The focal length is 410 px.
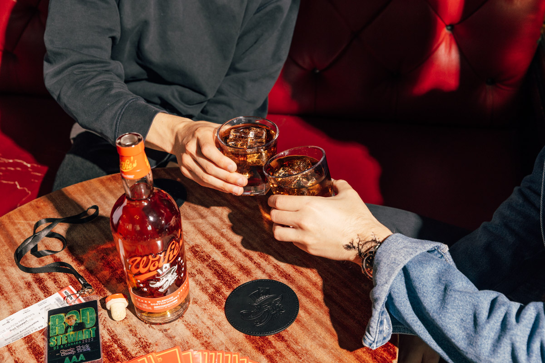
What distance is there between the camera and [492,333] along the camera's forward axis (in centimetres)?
67

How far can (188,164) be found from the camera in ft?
3.49

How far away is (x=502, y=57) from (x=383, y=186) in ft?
2.32

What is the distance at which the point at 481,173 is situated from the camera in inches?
64.4

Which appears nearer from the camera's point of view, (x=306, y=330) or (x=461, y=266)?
(x=306, y=330)

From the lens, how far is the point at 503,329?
68cm

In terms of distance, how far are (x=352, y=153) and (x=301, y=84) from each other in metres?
0.43

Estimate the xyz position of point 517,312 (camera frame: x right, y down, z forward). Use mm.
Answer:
(430, 229, 709)

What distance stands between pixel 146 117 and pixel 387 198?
0.97 meters

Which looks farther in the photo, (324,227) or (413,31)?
(413,31)

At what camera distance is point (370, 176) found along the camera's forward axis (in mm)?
1672

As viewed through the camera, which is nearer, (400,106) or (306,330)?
(306,330)

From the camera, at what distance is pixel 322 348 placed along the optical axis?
29.8 inches

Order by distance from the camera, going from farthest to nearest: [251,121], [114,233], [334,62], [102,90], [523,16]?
1. [334,62]
2. [523,16]
3. [102,90]
4. [251,121]
5. [114,233]

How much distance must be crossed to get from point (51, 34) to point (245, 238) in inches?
33.7

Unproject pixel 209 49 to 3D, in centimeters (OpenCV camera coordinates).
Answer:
(-23, -47, 145)

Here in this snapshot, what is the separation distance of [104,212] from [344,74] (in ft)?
4.02

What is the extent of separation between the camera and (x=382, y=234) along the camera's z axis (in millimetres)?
832

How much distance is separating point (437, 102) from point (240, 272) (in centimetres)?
130

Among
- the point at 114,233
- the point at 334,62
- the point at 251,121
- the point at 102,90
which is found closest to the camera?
the point at 114,233

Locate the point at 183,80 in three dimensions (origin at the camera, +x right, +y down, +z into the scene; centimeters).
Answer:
(-32, -36, 146)

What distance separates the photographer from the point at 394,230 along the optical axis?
1.26 m

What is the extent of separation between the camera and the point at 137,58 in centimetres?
142
